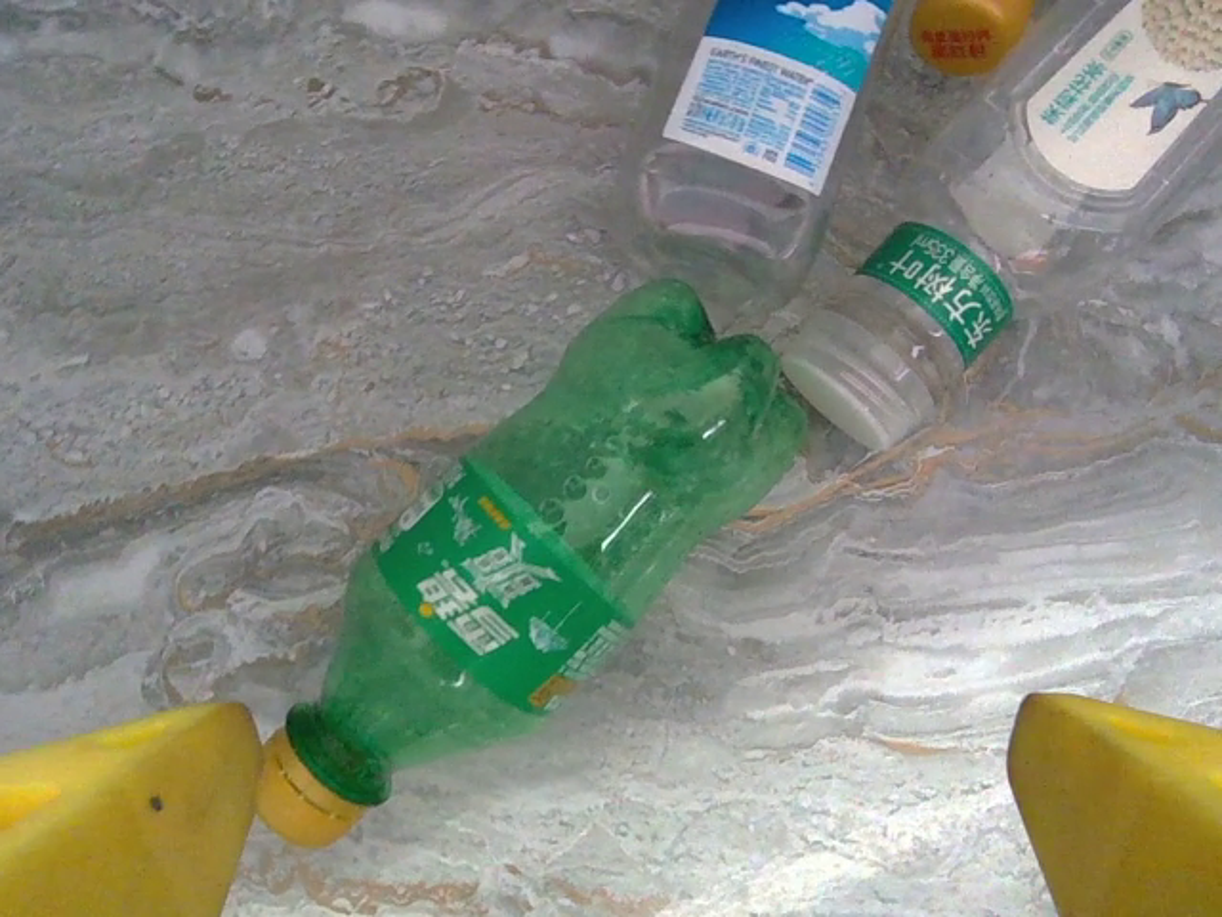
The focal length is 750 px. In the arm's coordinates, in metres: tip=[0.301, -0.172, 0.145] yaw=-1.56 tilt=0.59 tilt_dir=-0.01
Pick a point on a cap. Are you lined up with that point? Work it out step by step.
Cap: pixel (306, 784)
Spot straight below the gripper: (624, 643)
Error right in the image ~ -0.074 m
Error up in the image ~ -0.028 m
Image right, in the arm's axes = (cos(yaw), sin(yaw)) = (cos(-1.56), sin(-1.56)) = (0.011, -1.000)
Image up, in the arm's axes = (-sin(yaw), cos(yaw)) = (1.000, 0.011)
Move = error right * image right + error up * image up = -0.074 * (0.011, -1.000) + (-0.028) * (1.000, 0.011) = (-0.029, 0.074) m
Goal = tip + move = (0.301, -0.172) + (-0.029, 0.074) = (0.272, -0.098) m
Distance to move = sqrt((-0.029)**2 + 0.074**2) = 0.079 m
Lined up (within 0.02 m)? 0.079 >= 0.02, so no
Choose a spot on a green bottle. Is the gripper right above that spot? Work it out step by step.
Green bottle: pixel (554, 554)
Spot straight below the gripper: (624, 643)
Error right in the image ~ -0.016 m
Error up in the image ~ 0.024 m
Image right, in the arm's axes = (cos(yaw), sin(yaw)) = (cos(-1.56), sin(-1.56)) = (0.011, -1.000)
Image up, in the arm's axes = (-sin(yaw), cos(yaw)) = (1.000, 0.011)
Move = error right * image right + error up * image up = -0.016 * (0.011, -1.000) + 0.024 * (1.000, 0.011) = (0.024, 0.016) m
Goal = tip + move = (0.301, -0.172) + (0.024, 0.016) = (0.325, -0.156) m
Distance to move = sqrt(0.024**2 + 0.016**2) = 0.029 m
Lined up (within 0.02 m)? 0.029 >= 0.02, so no
